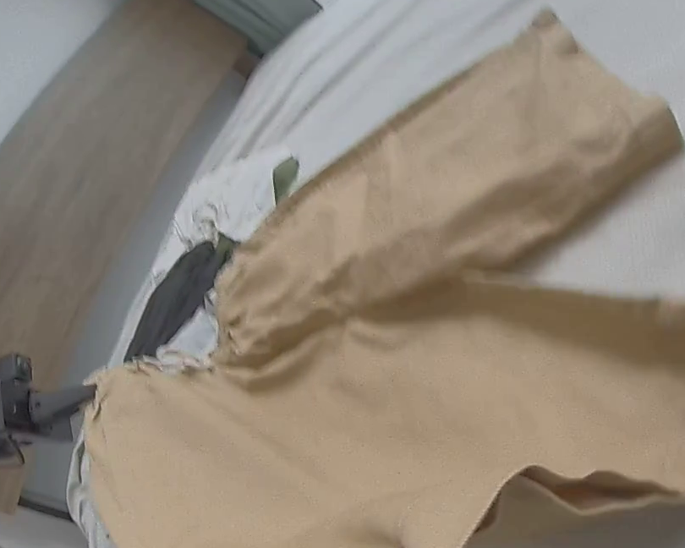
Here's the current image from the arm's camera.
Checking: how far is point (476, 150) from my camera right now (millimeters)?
Depth: 323 millimeters.
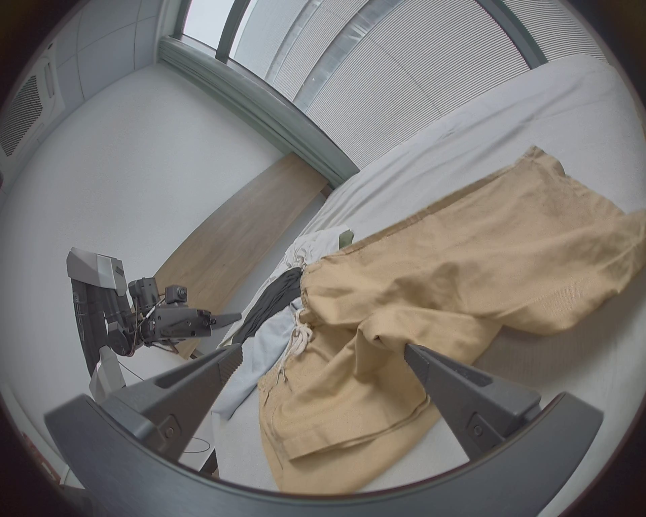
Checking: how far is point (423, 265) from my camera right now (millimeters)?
Depth: 192 millimeters.
